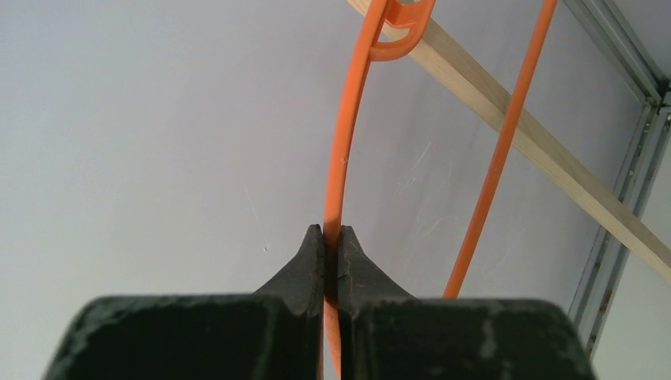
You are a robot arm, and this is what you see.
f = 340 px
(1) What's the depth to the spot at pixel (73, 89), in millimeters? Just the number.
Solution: 255
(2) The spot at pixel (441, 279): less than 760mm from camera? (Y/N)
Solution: Y
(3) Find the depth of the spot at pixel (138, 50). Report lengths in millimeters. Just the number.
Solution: 271
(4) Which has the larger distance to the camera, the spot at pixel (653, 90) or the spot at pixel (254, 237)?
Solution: spot at pixel (653, 90)
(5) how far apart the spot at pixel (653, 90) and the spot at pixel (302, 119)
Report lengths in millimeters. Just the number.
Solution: 622
